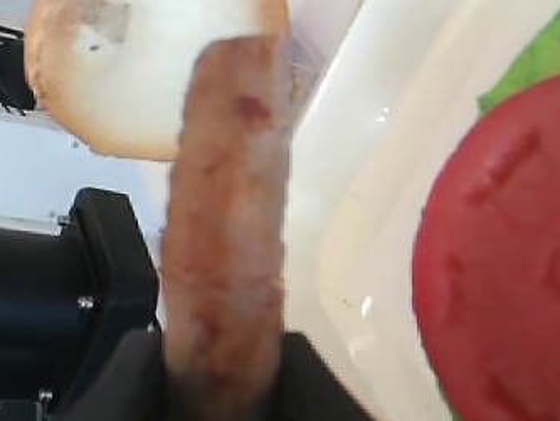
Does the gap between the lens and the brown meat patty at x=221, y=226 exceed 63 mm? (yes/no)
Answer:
yes
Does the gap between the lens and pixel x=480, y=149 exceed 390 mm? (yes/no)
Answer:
no
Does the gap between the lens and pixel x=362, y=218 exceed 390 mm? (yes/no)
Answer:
no
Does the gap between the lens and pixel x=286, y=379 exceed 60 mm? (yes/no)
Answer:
yes
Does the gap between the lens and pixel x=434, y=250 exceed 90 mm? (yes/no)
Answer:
yes
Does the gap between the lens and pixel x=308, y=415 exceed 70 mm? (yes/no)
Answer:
yes
